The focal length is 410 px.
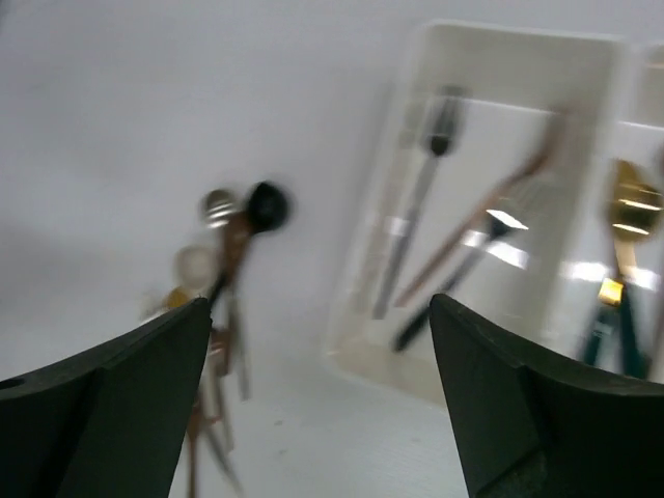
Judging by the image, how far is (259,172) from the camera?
1.374ft

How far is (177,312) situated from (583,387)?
0.105 metres

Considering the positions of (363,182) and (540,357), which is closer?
(540,357)

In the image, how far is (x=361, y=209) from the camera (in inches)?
15.29

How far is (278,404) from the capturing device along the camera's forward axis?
15.36 inches

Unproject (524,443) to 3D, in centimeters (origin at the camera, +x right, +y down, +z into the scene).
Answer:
(3.6, 3.7, 7.8)

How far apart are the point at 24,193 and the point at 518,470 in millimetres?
598

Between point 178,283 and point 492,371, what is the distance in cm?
38.9

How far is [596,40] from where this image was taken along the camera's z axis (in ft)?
0.867

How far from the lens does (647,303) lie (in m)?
0.317

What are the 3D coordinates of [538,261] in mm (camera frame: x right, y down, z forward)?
(168, 8, 335)

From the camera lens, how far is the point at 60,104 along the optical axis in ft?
1.628

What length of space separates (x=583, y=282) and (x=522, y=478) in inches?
11.88

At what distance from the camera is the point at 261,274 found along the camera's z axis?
0.407 meters

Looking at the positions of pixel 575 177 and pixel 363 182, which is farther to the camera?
pixel 363 182

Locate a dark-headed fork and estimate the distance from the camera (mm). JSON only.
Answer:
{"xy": [440, 129], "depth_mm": 365}

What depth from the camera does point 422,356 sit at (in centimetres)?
35.7

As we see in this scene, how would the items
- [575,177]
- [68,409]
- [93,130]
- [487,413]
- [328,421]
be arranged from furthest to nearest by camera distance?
[93,130] → [328,421] → [575,177] → [487,413] → [68,409]

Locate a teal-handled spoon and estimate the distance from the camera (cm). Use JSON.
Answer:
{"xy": [628, 208], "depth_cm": 32.4}
